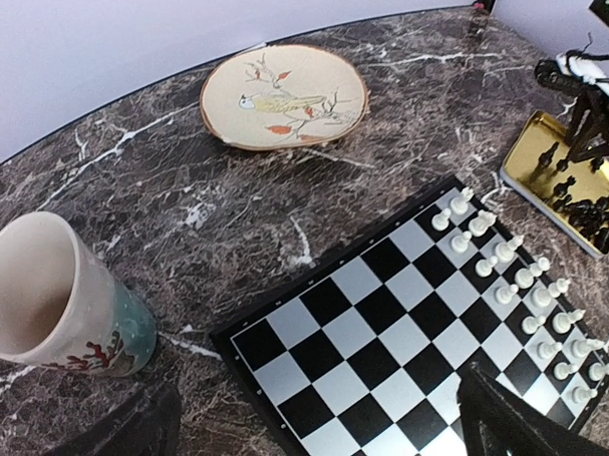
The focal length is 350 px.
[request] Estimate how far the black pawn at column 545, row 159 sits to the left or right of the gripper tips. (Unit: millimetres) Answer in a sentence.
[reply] For the fingers to line up with the black pawn at column 545, row 159, the hand should shift 294 millimetres to the right.
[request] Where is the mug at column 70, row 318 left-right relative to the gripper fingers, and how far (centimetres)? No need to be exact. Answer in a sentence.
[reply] The TCP must translate sideways to align with the mug at column 70, row 318, by 13 centimetres to the left.
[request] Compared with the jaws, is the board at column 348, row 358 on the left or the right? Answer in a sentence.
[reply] From the hand's current position, the board at column 348, row 358 is to the right.
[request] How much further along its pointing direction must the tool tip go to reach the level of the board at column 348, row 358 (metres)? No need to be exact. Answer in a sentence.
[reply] For the fingertips to be even with the board at column 348, row 358, the arm must advance 0.12 metres.
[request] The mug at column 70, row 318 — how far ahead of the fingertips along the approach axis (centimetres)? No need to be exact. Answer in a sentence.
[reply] Along the gripper's pointing direction, the mug at column 70, row 318 lies ahead of the fingertips by 4 centimetres.
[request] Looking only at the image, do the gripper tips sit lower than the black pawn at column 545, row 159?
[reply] Yes.
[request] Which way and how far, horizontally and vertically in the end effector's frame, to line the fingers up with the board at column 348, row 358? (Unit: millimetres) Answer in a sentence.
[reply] The sideways and vertical offset from the gripper's axis to the board at column 348, row 358 is 24 millimetres to the right and 112 millimetres down.
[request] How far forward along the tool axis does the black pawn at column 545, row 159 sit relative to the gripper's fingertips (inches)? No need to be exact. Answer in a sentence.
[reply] Measured along the approach axis, the fingertips are short of the black pawn at column 545, row 159 by 12 inches.
